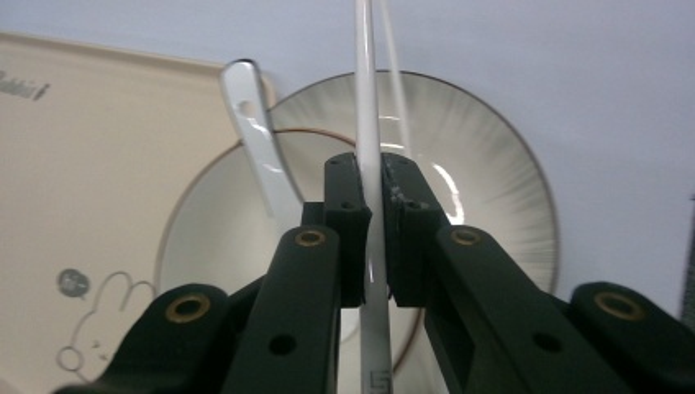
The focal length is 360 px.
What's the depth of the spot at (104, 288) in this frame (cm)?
Roughly 24.3 cm

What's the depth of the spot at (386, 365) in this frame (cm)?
Roughly 8.6 cm

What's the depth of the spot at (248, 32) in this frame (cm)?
Roughly 27.2 cm

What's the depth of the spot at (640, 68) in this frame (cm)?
Roughly 19.1 cm

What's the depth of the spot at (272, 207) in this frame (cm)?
Roughly 16.1 cm

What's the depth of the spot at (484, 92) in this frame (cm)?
Roughly 21.1 cm

